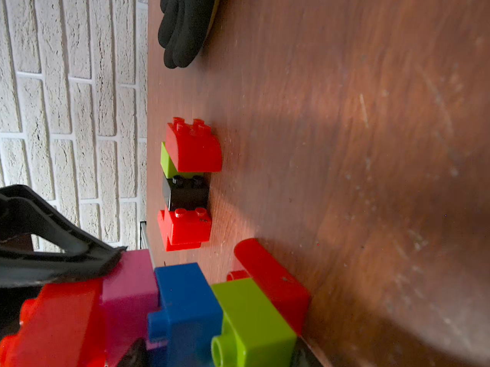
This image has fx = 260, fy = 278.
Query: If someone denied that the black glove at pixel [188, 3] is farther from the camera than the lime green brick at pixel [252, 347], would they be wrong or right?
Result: wrong
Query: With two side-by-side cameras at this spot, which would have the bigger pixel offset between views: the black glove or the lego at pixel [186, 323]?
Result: the lego
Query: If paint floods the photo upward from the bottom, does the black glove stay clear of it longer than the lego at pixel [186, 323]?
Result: yes
